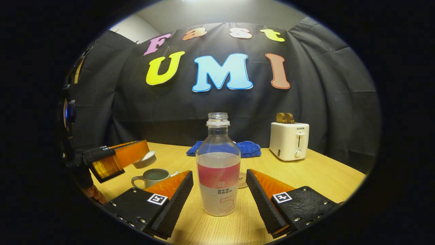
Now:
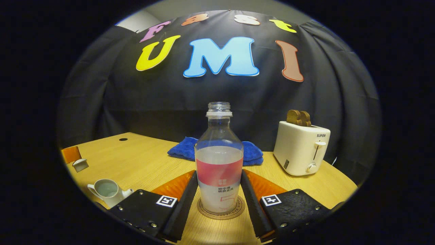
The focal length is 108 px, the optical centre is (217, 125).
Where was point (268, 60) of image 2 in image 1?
[260, 73]
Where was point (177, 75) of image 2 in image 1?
[187, 89]
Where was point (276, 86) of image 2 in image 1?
[267, 95]
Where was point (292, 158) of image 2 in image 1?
[282, 147]
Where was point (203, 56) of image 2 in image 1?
[207, 73]
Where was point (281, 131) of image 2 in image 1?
[273, 129]
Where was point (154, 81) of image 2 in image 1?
[166, 95]
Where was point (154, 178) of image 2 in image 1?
[181, 170]
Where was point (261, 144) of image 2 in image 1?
[259, 142]
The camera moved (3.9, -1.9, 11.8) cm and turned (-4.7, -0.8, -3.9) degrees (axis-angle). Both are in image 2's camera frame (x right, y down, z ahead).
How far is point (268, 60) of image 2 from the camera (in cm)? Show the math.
Same point in image 1: (260, 73)
Lens distortion: too large to triangulate
Depth by eye ≈ 37.5 cm
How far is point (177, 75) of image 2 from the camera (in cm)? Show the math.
Same point in image 1: (187, 89)
Lens distortion: too large to triangulate
Depth by eye ≈ 43.7 cm
